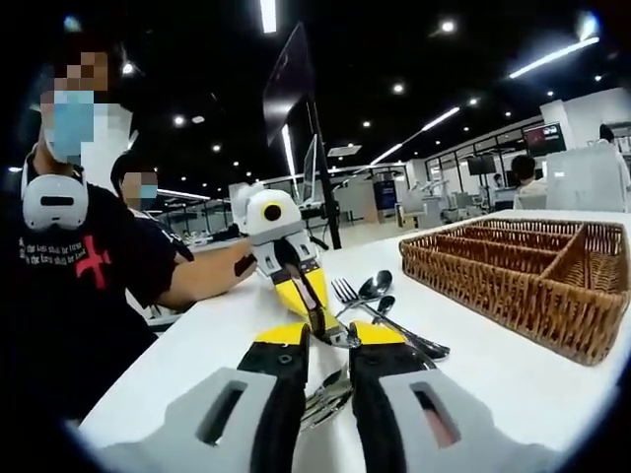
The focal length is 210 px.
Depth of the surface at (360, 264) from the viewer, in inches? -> 18
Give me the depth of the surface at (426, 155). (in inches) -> 199
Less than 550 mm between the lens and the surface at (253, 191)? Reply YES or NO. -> YES
